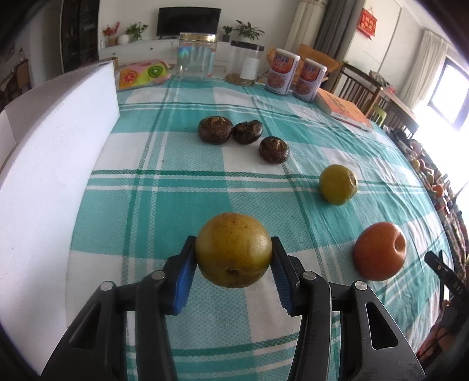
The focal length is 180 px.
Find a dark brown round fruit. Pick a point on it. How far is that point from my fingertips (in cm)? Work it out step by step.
Where the fingertips would meet: pixel (231, 241), depth ≈ 13.1 cm
Dark brown round fruit: pixel (215, 130), depth ≈ 21.9 cm
Ahead = object depth - fingertip depth = 21.9 - 13.1 = 8.8 cm
Right of the fingertips ≈ -2.0 cm
Down from the fingertips ≈ -11.6 cm
Straight-line distance = √(ahead² + right² + down²) = √(8.8² + (-2.0)² + (-11.6)²) = 14.7 cm
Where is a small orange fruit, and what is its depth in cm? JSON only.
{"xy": [380, 248], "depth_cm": 13.0}
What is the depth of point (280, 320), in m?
0.120
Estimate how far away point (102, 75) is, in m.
0.147
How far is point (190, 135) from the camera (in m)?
0.237
